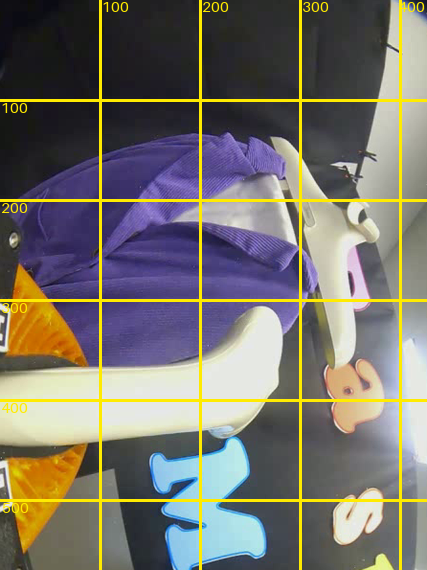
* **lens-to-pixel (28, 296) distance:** 9 cm
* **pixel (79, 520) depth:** 33 cm
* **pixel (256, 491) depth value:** 69 cm
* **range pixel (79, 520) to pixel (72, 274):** 35 cm
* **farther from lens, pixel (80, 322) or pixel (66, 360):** Pixel (80, 322)
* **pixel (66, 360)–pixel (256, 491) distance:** 80 cm
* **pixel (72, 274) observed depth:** 34 cm
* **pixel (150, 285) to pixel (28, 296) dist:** 25 cm
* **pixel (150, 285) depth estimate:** 33 cm
